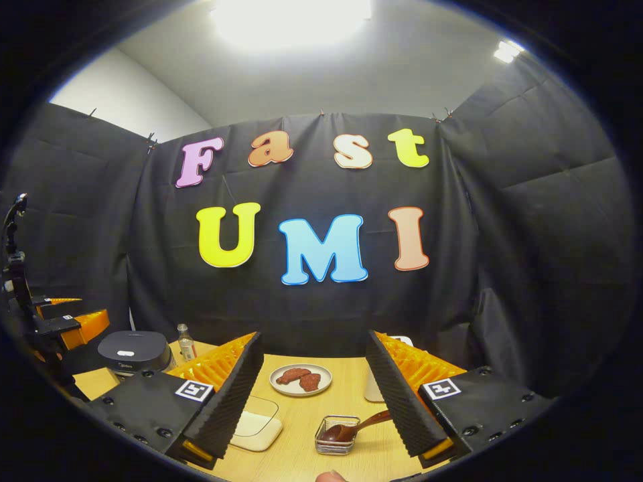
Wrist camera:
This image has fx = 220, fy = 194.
**What's the distance from my viewpoint to the spot at pixel x=228, y=183?
(1) 26.3 cm (2) 63.3 cm (3) 98.3 cm (4) 40.8 cm**
(3) 98.3 cm

**What's the distance from my viewpoint to the spot at pixel x=214, y=364?
(1) 8.7 cm (2) 0.9 cm (3) 4.1 cm (4) 1.9 cm**
(1) 8.7 cm

**What's the distance from my viewpoint to the spot at pixel x=273, y=108?
(1) 122.8 cm (2) 256.2 cm (3) 58.9 cm**
(2) 256.2 cm

